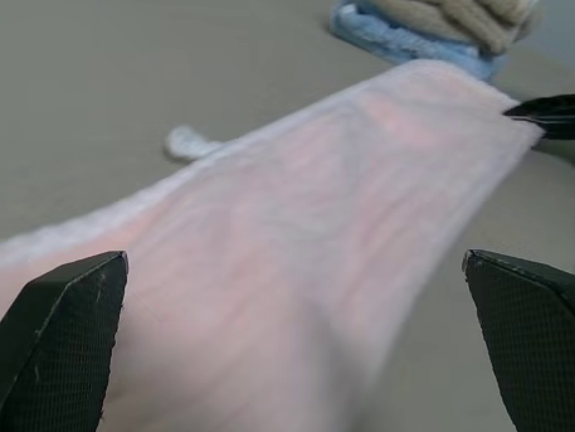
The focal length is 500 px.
[request] Along the viewing direction, how far away is the spot at [419, 250]?
[reply] 22.4 centimetres
[request] How far is the spot at [308, 166] from where the picture was taken?
[reply] 25.1 centimetres
[request] I'm wondering how far the spot at [542, 314] is from the spot at [308, 166].
[reply] 17.9 centimetres
